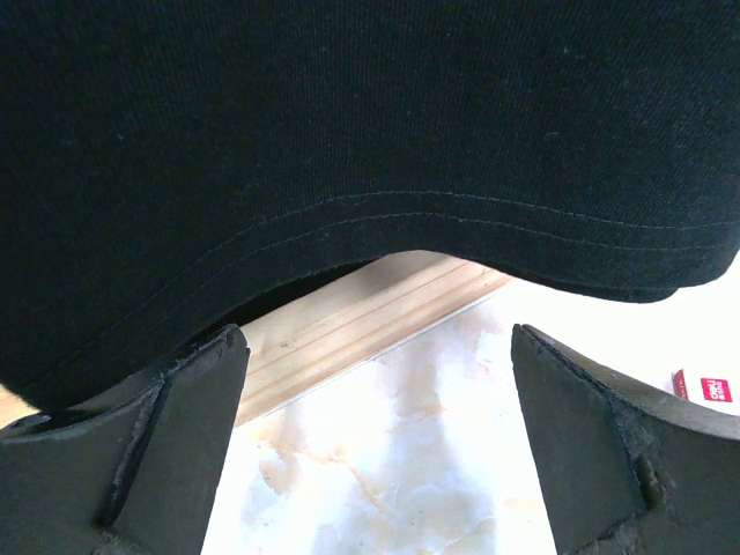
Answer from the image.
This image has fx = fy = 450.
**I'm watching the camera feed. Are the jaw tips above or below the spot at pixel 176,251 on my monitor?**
below

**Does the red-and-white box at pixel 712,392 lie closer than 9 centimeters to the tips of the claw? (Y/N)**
N

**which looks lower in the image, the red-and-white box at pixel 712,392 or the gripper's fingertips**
the red-and-white box at pixel 712,392

